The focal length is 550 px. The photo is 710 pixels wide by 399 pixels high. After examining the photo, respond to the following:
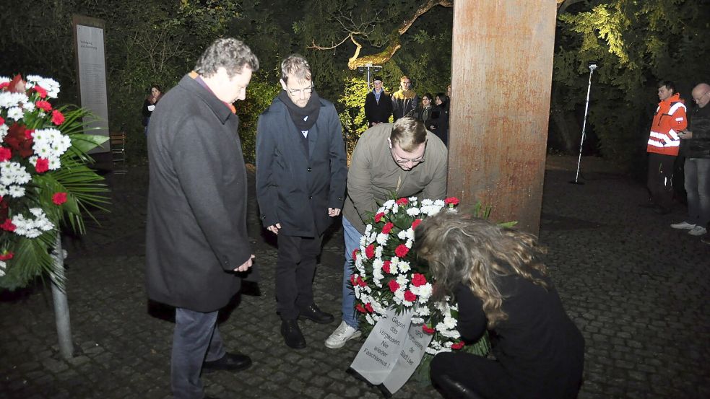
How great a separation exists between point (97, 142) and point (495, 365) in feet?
9.74

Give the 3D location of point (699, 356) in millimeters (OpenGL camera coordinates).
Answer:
(2644, -1208, -4207)

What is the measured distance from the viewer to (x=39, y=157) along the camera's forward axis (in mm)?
3459

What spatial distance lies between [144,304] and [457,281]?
3449mm

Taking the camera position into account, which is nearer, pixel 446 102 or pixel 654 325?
pixel 654 325

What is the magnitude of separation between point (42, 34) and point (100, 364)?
1224 centimetres

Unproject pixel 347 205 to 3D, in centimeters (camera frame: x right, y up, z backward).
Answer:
(-6, -5, -418)

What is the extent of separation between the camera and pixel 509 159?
3867 mm

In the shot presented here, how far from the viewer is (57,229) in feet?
11.9

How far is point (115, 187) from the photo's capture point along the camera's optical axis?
10664 millimetres

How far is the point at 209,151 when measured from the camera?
2.79m

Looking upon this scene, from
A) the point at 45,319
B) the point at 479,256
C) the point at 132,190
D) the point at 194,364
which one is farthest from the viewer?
the point at 132,190

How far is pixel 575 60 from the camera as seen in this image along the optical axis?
54.4 ft

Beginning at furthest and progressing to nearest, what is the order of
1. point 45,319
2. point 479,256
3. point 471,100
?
point 45,319, point 471,100, point 479,256

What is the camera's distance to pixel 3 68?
12.9 metres

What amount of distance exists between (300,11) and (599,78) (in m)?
10.1

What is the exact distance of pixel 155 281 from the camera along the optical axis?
3.02 m

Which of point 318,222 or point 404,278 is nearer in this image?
point 404,278

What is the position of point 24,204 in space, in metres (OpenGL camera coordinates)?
(-2.10, -0.03, -3.48)

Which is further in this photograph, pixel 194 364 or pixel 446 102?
pixel 446 102

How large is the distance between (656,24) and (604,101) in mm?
2789

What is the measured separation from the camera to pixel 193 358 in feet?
10.3

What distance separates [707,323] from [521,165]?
2498 mm
